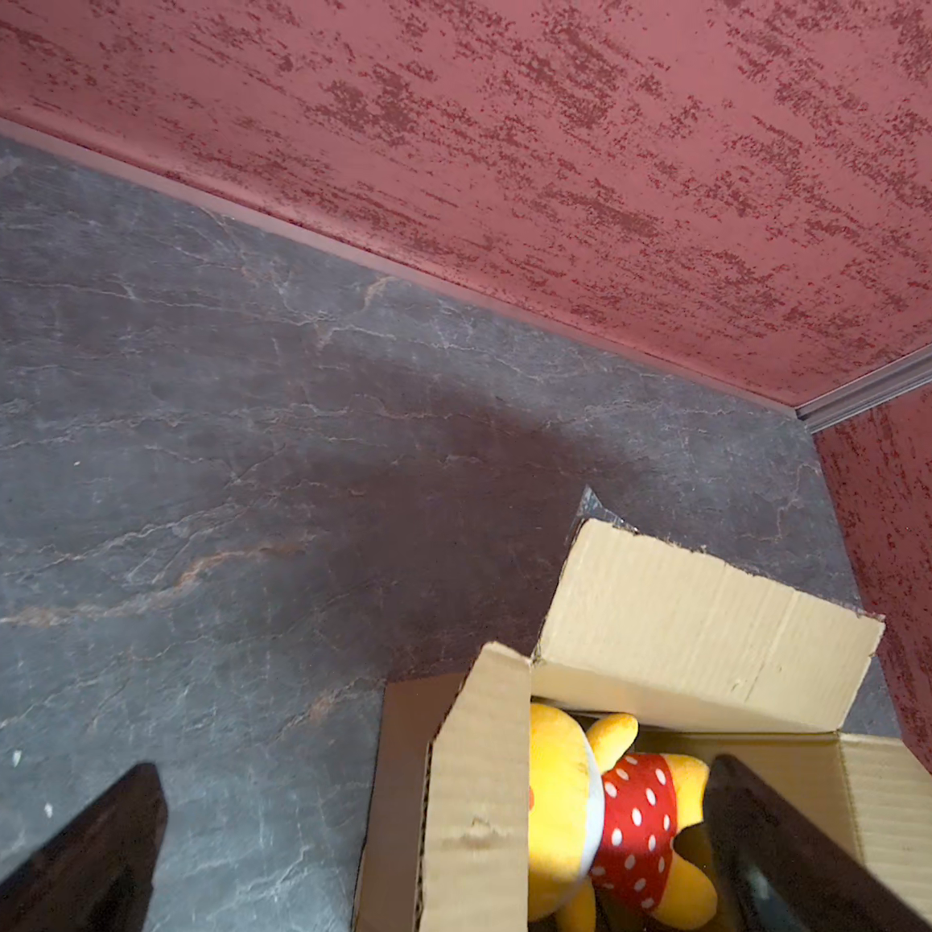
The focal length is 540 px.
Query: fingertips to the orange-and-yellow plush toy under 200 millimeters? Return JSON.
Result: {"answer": false}
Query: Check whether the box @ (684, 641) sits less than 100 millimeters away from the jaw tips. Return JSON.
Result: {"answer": false}
